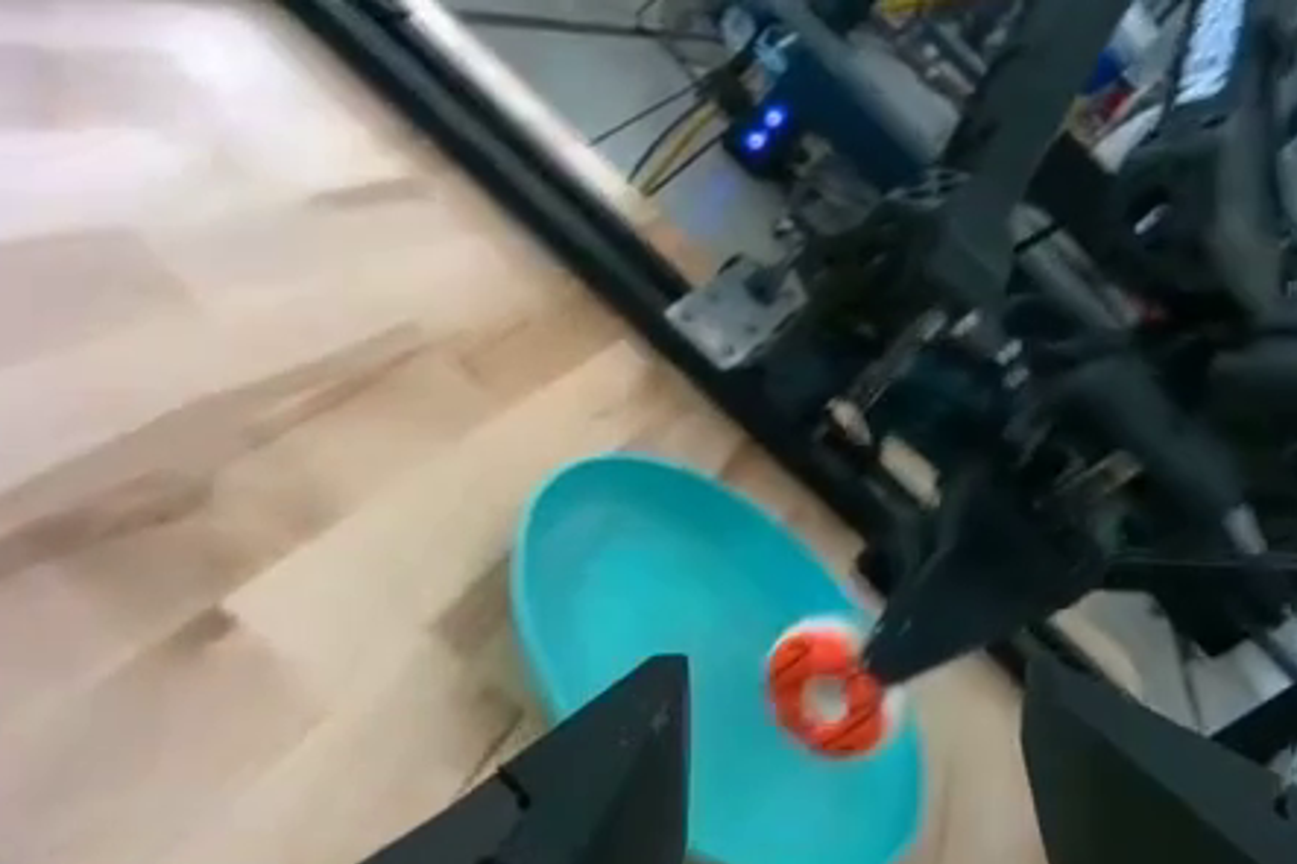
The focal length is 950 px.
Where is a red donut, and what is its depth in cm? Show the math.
Pixel: (830, 692)
Edge pixels: (794, 628), (852, 753)
Apparent span = √((852 − 794)² + (753 − 628)²) = 138 px
Real span ≈ 4.7 cm
Depth = focal length × real span / apparent span = 950 × 4.7 / 138 = 32.4 cm
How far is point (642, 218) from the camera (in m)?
0.663
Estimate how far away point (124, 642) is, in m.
0.246
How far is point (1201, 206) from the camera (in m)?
0.348
